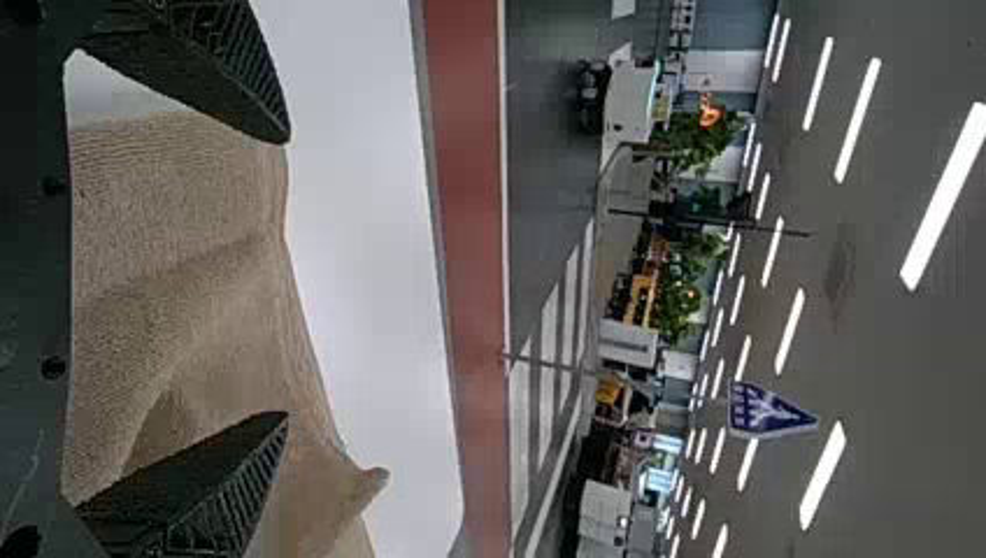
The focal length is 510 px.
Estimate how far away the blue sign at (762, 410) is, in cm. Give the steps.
True span ≈ 42.9 cm
Endpoints: (729, 410), (803, 410)
Span in pixels = 803 − 729 = 74 px
Distance = focal length × true span / span in pixels = 510 × 42.9 / 74 = 295.7 cm
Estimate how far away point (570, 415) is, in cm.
679.3
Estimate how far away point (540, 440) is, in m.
5.396
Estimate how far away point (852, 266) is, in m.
4.717
